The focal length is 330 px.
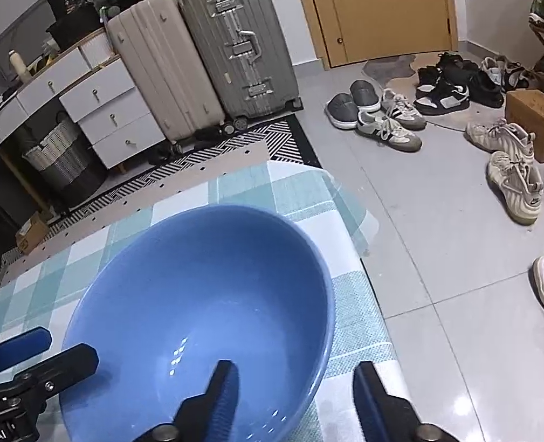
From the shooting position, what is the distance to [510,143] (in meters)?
0.924

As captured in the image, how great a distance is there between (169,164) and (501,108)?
5.441 feet

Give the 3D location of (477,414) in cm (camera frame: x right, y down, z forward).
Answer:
(43.9, 39.0, 50.8)

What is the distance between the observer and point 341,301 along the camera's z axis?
9.97 inches

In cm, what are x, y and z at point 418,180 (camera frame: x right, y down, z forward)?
(49.0, -15.5, 104.8)

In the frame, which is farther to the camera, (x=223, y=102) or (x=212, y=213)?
(x=223, y=102)

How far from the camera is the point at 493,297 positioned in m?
0.683

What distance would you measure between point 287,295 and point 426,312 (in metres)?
0.631

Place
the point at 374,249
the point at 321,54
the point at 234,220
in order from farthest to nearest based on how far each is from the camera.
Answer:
the point at 321,54
the point at 374,249
the point at 234,220

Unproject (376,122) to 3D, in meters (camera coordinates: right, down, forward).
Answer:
(0.402, -0.408, 1.238)

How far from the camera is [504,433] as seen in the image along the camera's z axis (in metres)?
0.455

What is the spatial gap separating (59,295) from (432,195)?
1.025 meters

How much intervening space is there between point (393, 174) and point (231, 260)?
0.970m

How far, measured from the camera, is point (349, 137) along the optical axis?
52.51 inches

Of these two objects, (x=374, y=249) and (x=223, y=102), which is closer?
(x=374, y=249)

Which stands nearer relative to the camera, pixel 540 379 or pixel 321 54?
pixel 540 379

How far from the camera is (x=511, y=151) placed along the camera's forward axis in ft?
3.002

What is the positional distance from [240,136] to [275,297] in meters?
1.461

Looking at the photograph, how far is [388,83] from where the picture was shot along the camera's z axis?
1640 millimetres

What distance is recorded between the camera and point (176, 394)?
220mm

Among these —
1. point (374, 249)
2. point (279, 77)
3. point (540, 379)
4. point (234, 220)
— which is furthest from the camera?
point (279, 77)

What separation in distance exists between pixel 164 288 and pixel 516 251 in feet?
3.001

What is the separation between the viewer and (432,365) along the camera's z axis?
624 millimetres
